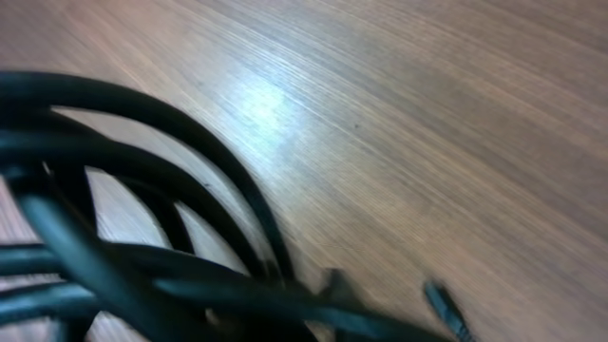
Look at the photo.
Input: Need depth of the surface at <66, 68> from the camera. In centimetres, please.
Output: 40.3 centimetres.
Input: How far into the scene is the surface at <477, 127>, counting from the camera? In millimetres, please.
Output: 260 millimetres.
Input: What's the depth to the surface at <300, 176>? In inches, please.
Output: 11.2 inches.
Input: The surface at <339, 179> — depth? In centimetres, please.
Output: 27.6 centimetres.
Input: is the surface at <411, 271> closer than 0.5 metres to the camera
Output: Yep.
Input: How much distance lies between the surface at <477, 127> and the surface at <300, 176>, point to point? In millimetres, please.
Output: 158 millimetres.
